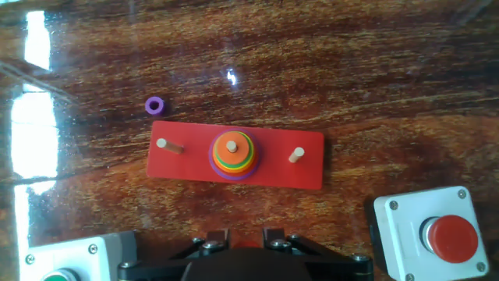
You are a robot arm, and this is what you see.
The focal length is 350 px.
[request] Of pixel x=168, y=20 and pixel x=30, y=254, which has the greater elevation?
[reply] pixel x=30, y=254
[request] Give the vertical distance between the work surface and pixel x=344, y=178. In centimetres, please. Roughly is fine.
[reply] approx. 0 cm
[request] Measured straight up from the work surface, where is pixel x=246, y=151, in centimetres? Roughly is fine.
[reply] approx. 5 cm
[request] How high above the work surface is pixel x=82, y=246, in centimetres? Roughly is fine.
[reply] approx. 7 cm
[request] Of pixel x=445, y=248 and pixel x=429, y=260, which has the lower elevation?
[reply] pixel x=429, y=260
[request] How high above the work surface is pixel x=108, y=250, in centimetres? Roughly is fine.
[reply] approx. 7 cm
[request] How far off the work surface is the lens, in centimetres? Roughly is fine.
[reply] approx. 35 cm
